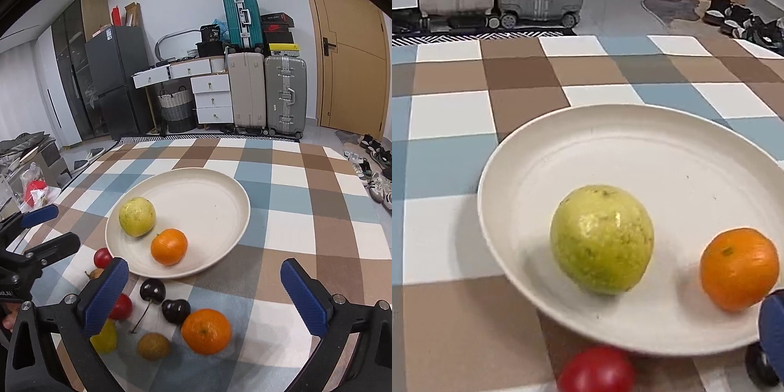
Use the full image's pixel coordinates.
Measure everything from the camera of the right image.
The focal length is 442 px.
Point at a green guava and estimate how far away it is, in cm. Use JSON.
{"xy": [600, 240], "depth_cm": 22.7}
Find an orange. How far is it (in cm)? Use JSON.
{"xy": [739, 268], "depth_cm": 23.4}
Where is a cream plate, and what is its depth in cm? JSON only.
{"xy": [677, 157], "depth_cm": 35.9}
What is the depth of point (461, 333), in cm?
22.3
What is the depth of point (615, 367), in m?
0.186
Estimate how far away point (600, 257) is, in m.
0.226
